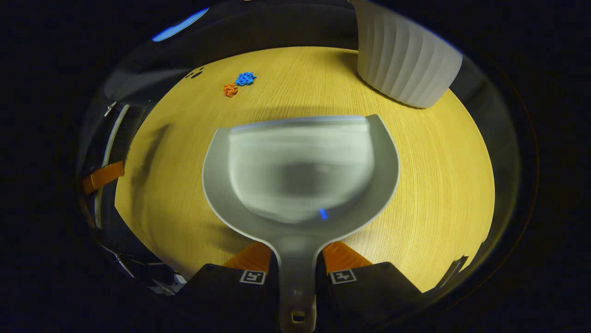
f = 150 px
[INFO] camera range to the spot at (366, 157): 14.8 cm
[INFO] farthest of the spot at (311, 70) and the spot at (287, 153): the spot at (311, 70)
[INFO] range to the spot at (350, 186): 14.3 cm
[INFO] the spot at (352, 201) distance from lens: 13.6 cm
